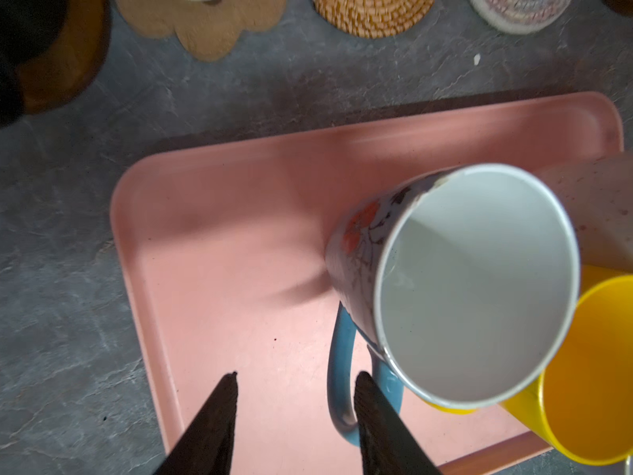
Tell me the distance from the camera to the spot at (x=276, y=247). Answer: In this image, the depth of the spot at (x=276, y=247) is roughly 7.2 inches.
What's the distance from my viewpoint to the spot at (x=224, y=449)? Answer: The distance between the camera and the spot at (x=224, y=449) comes out to 3.1 inches.
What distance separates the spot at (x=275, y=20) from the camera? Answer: The spot at (x=275, y=20) lies at roughly 6.7 inches from the camera.
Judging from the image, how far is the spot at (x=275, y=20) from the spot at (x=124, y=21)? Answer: Going straight from the spot at (x=275, y=20) to the spot at (x=124, y=21) covers 3.6 inches.
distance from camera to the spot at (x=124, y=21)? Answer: From the lens, the spot at (x=124, y=21) is about 6.0 inches away.
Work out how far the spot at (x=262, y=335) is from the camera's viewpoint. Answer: The distance between the lens and the spot at (x=262, y=335) is 7.3 inches.
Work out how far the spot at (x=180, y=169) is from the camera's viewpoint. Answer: Relative to the camera, the spot at (x=180, y=169) sits at a depth of 6.4 inches.
